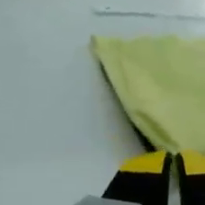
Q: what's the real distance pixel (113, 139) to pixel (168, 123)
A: 51mm
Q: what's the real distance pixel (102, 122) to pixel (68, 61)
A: 104mm
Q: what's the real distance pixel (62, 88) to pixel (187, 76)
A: 149mm
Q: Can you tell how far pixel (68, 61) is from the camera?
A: 244mm
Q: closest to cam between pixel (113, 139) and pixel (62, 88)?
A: pixel (113, 139)
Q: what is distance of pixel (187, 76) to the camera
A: 221mm
